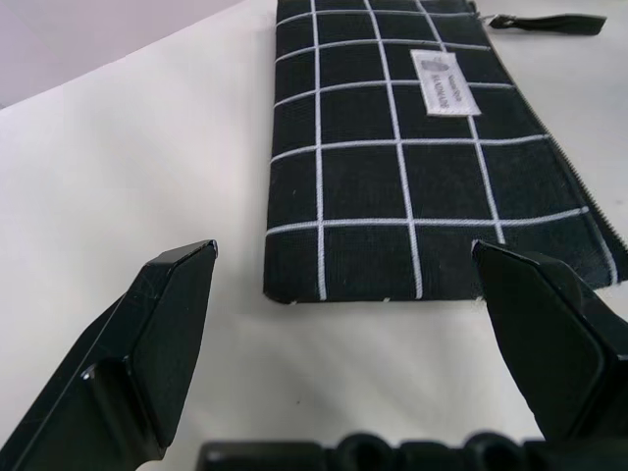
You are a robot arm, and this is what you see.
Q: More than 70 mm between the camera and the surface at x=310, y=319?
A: Yes
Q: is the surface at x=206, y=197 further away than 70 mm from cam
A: Yes
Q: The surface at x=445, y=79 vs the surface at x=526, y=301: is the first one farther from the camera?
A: Yes
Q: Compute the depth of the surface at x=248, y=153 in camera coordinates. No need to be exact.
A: 189 mm
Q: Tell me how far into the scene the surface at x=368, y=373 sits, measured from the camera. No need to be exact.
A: 124 mm
